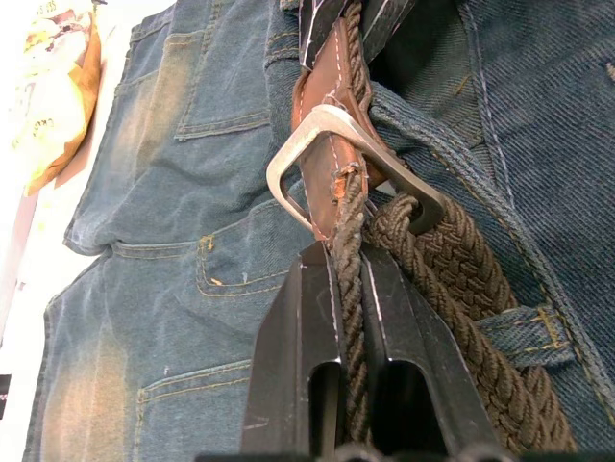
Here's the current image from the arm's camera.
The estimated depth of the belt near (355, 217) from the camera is 8.2 centimeters.
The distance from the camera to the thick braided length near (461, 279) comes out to 8.8 centimeters.
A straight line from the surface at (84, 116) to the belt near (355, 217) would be 48.4 centimeters long.
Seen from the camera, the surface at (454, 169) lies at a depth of 10.2 centimeters.
